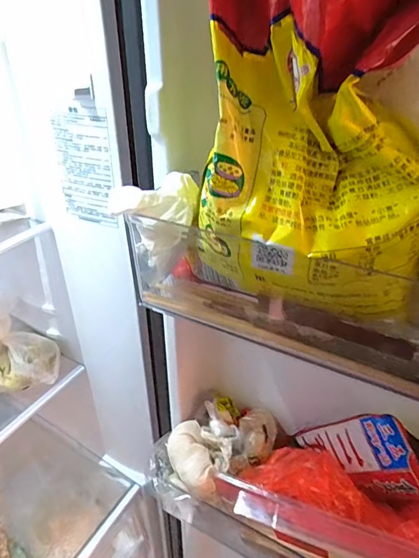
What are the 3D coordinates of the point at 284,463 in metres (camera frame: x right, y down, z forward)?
(0.084, 0.210, 0.455)

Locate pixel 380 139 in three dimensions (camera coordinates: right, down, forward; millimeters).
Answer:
(92, -76, 224)

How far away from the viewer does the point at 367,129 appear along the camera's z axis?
22.1cm

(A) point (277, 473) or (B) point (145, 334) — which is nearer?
(A) point (277, 473)

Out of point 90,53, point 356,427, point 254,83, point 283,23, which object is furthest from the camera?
point 356,427

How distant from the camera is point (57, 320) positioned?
2.185 feet

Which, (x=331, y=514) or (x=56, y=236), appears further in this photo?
(x=56, y=236)

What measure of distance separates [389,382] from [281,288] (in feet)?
0.301

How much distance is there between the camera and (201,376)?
57.2 cm

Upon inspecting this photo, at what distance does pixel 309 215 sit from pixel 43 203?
16.01 inches

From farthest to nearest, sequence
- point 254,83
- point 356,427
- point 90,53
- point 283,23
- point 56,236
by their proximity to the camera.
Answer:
point 56,236 → point 356,427 → point 90,53 → point 254,83 → point 283,23

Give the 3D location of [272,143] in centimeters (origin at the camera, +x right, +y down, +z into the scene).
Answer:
(3.7, -8.1, 24.2)

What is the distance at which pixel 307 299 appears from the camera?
0.918ft

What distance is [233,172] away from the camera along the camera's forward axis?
0.243 m

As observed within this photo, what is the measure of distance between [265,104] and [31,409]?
2.007ft

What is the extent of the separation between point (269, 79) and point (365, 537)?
43.7 centimetres

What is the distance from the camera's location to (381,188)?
0.779ft

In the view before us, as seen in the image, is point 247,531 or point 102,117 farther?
point 247,531

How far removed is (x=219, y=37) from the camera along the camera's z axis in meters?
0.220

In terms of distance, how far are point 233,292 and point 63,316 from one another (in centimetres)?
41.0

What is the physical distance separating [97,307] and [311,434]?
349 mm

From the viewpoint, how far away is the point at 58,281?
1.995 feet

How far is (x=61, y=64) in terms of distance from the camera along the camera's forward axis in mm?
398
